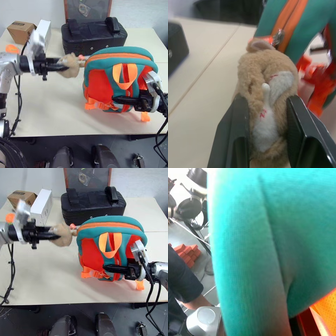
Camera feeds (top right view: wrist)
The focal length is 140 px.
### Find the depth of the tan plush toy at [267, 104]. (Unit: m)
~0.078m

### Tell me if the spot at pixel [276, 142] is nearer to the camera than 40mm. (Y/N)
N

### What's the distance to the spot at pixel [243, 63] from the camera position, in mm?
~94mm

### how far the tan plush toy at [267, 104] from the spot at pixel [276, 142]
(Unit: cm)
~2.0cm

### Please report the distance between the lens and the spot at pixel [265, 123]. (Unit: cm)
~7.3cm

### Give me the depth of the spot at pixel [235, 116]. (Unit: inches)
~2.5in

